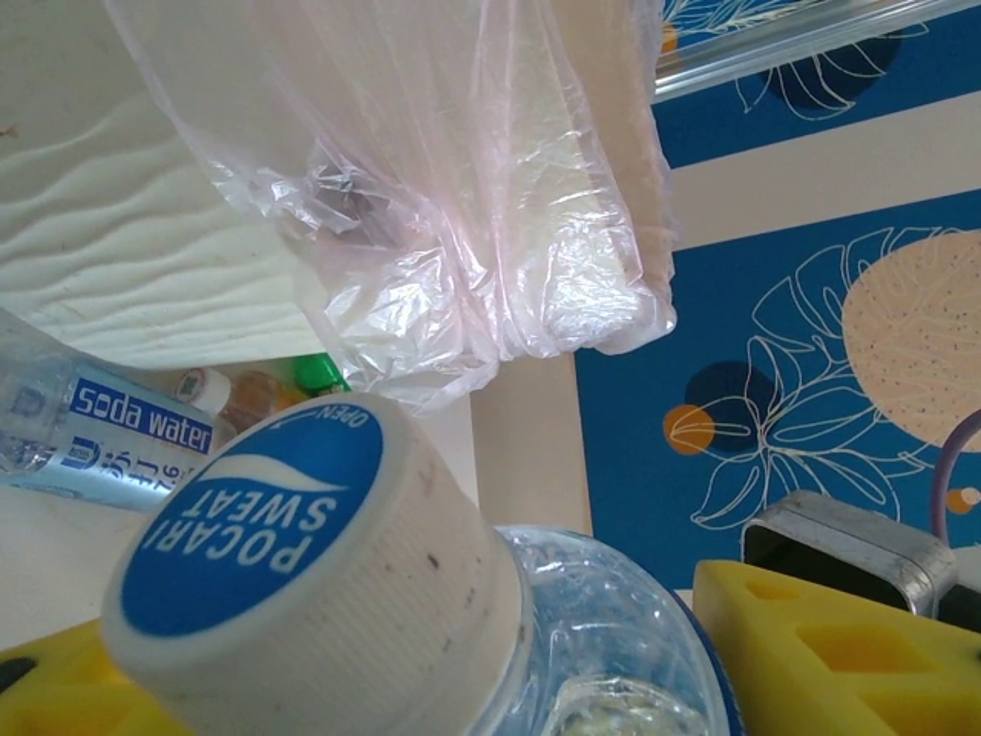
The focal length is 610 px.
If you pull the blue-labelled bottle at pixel [86, 436] toward the centre of the photo, on which side of it are you, right or left? right
Does the left half of the photo contain less or more of the white cap at pixel [203, 387] than the right half? more
Which border of the frame, right or left, lies nearest the white cap at pixel [203, 387]? left
